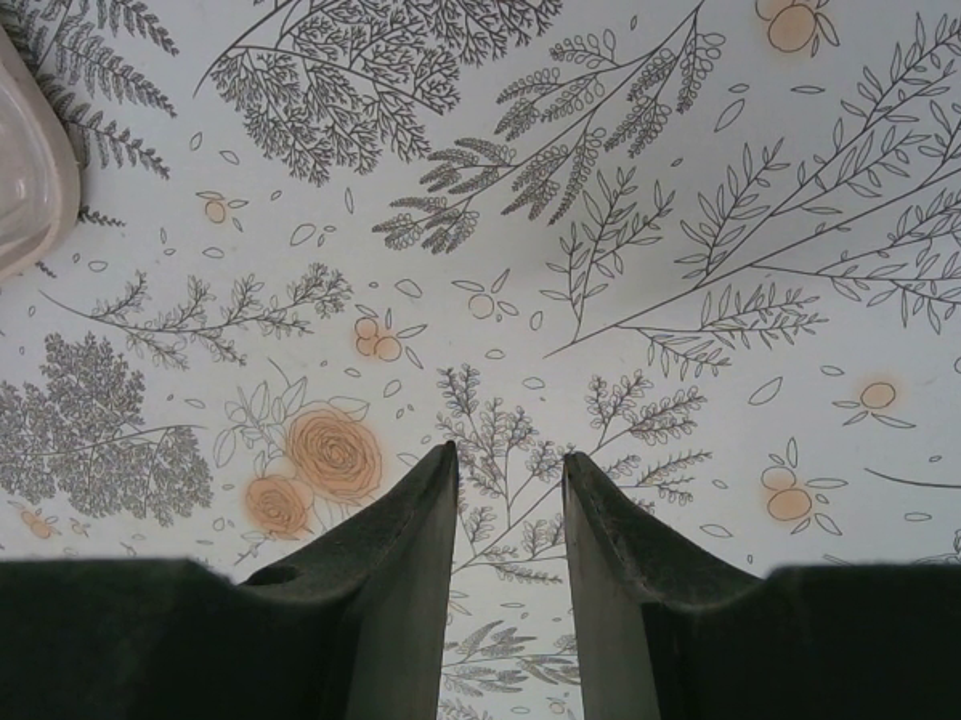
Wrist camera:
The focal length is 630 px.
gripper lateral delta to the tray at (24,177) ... Left 6.2 inches
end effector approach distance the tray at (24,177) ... 3.9 inches
